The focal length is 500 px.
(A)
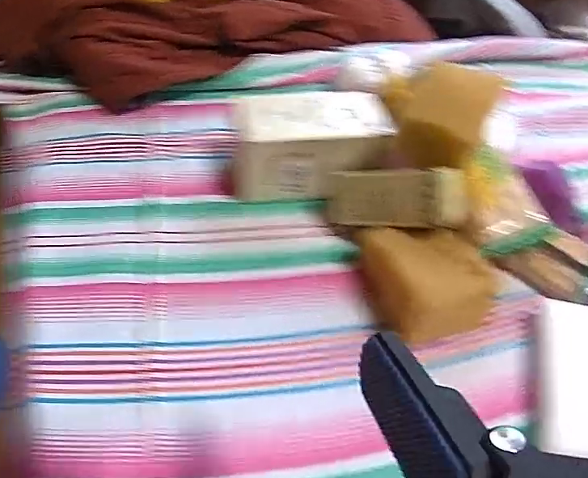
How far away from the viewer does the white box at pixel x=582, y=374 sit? 25.1 cm
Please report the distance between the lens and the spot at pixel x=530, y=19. 65.5 cm
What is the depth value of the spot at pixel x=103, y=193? 30.6 cm
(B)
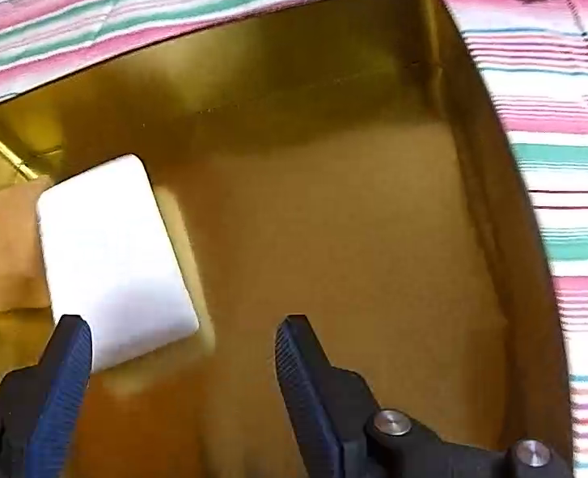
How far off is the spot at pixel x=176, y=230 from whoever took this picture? 23.4 cm
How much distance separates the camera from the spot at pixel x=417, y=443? 8.0 cm
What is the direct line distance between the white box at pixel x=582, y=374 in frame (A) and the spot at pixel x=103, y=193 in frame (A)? 32.2 cm
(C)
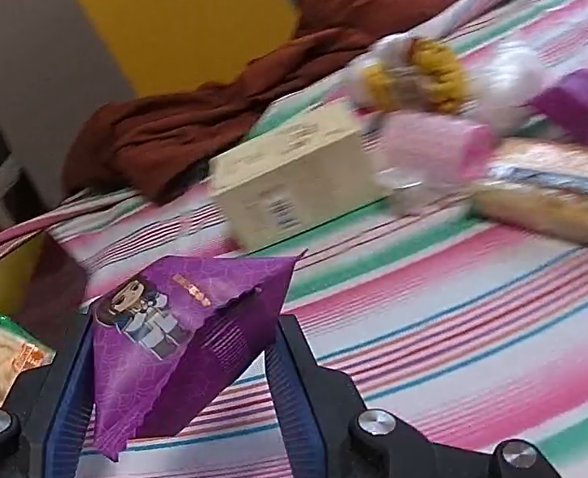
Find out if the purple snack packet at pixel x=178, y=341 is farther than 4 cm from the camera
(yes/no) yes
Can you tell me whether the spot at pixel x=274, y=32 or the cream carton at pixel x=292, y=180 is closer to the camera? the cream carton at pixel x=292, y=180
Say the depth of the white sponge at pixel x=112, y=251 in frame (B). 20.7 cm
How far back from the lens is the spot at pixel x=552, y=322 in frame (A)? 27.6 cm
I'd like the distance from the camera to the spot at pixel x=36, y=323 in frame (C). 29.1 cm
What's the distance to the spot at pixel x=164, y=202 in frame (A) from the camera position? 30.7 cm
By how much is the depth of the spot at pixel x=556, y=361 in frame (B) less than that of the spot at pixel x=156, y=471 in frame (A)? 7.5 cm
